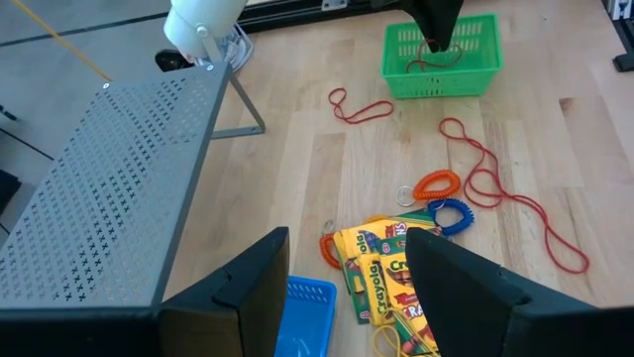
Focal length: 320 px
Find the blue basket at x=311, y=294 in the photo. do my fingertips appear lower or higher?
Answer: higher
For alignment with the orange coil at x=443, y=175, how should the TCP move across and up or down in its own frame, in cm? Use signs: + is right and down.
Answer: [14.3, 7.3]
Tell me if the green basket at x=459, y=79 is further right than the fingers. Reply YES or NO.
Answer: YES
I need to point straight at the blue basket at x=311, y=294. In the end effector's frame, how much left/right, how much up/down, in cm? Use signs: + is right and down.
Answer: [-1.9, 17.5]
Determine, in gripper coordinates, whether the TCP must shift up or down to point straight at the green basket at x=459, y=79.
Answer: up
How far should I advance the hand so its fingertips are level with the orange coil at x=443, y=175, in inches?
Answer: 11.1
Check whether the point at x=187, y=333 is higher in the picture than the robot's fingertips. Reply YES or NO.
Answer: NO
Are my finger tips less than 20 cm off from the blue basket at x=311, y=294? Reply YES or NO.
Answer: NO
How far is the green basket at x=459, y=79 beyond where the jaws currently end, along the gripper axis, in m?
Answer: 0.349
